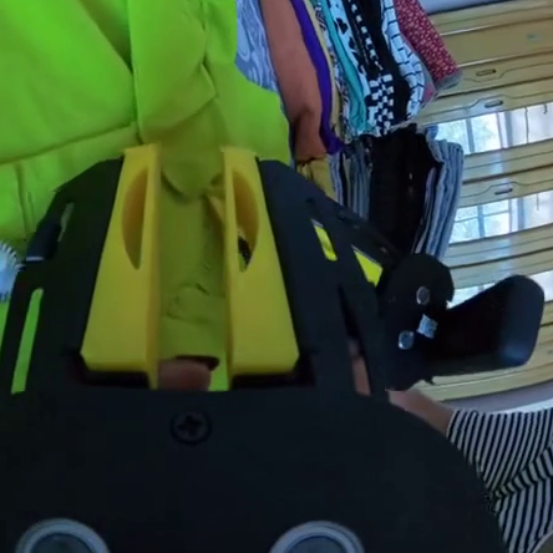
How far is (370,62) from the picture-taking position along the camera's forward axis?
61.3 centimetres

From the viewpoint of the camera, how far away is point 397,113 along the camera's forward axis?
0.660 m

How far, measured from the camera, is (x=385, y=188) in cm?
124.3

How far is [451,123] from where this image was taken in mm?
1718

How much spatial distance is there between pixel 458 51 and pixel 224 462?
2141mm

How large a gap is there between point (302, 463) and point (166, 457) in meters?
0.022

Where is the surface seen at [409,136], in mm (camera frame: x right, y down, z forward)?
(506, -472, 1185)

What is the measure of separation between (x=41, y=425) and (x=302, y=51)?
2.430ft

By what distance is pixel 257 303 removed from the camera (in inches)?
3.15

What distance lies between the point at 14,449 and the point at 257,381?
4.7 cm

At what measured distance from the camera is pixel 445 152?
1167mm

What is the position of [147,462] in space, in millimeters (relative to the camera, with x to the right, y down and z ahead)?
(-18, 31, 52)

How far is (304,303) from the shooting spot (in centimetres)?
8.2

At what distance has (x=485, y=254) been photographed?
6.405ft

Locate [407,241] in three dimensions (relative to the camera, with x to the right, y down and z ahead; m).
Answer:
(0.501, -0.111, 1.314)

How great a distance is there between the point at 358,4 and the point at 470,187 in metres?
1.578

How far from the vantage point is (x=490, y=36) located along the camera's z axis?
4.751 feet
